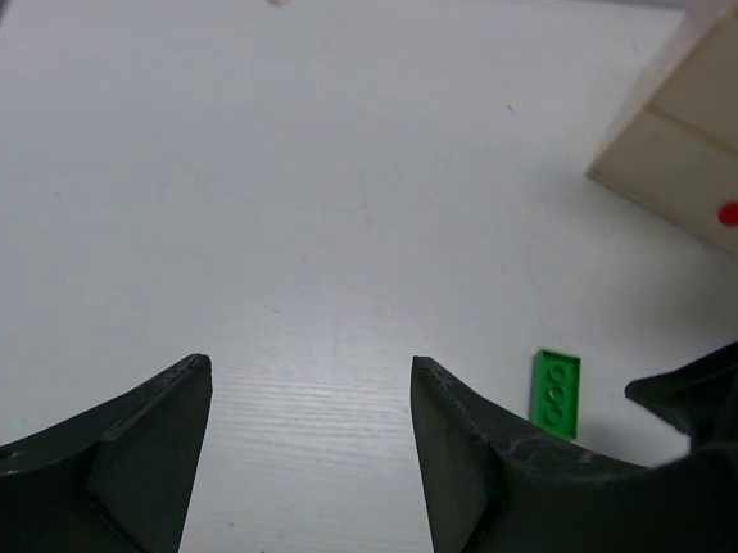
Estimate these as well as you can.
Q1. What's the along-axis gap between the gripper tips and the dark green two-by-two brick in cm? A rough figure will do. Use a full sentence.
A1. The fingertips would draw even with the dark green two-by-two brick after a forward move of 10 centimeters.

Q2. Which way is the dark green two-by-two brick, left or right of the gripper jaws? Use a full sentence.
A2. To reach the dark green two-by-two brick, the hand has to go right.

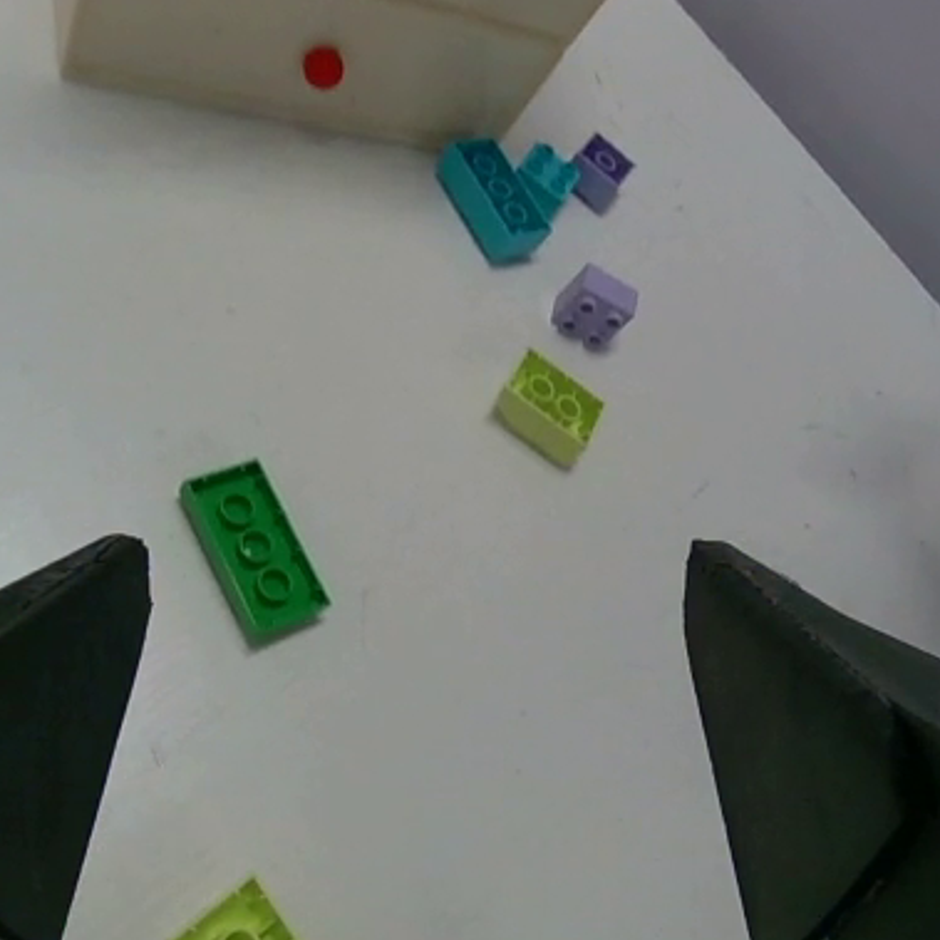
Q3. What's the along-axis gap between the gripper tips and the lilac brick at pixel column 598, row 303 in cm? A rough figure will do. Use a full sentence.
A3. The fingertips would draw even with the lilac brick at pixel column 598, row 303 after a forward move of 29 centimeters.

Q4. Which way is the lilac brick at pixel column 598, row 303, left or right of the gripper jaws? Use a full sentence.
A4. To reach the lilac brick at pixel column 598, row 303, the hand has to go right.

